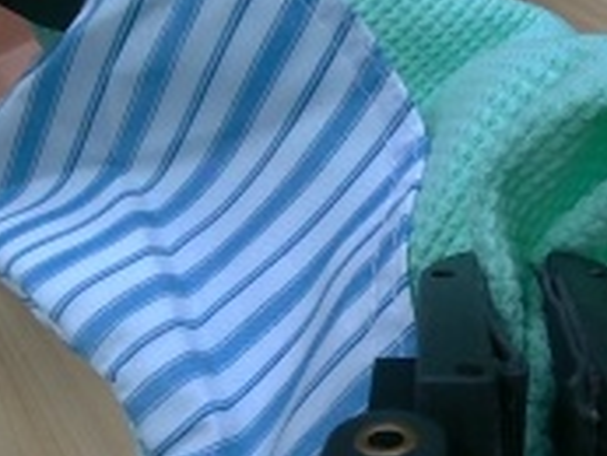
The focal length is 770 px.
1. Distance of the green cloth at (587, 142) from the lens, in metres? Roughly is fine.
0.09m
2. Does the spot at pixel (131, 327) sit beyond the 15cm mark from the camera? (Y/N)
N
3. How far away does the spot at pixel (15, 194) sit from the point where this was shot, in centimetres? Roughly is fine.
14cm
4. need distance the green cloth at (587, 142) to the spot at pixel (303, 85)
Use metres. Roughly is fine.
0.05m
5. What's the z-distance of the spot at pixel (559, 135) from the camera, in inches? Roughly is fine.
4in
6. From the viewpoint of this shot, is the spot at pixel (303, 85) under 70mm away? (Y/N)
N
